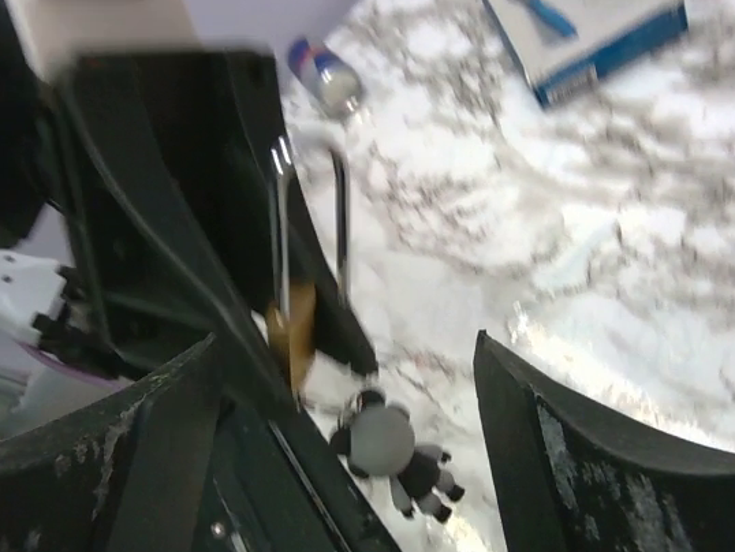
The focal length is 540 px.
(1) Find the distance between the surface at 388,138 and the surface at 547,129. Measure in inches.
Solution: 6.6 inches
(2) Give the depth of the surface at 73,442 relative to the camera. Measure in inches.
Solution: 3.1 inches
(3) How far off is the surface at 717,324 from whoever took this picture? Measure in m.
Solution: 0.288 meters
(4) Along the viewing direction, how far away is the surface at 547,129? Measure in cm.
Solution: 42.6 centimeters
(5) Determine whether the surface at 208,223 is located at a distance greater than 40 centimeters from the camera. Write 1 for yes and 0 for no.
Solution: 0
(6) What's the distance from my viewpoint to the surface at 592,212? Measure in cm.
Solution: 36.6 centimeters
